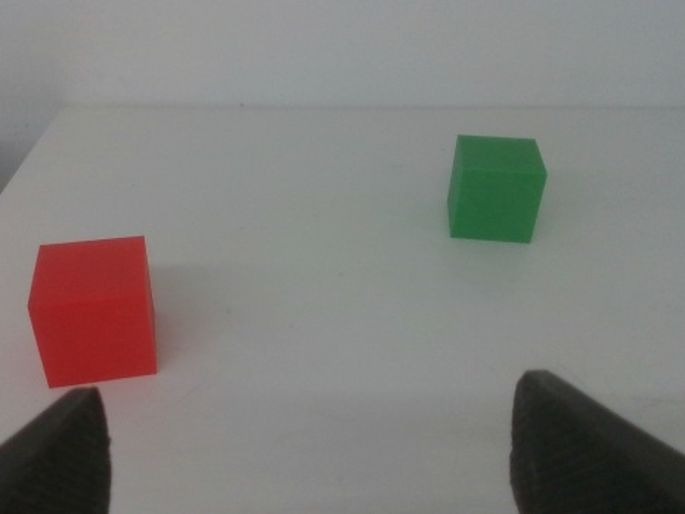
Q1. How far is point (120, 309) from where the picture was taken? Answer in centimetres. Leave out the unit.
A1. 30.2

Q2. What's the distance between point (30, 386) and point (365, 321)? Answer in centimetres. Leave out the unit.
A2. 17.7

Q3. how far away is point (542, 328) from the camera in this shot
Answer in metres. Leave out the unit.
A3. 0.375

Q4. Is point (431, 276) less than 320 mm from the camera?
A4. no

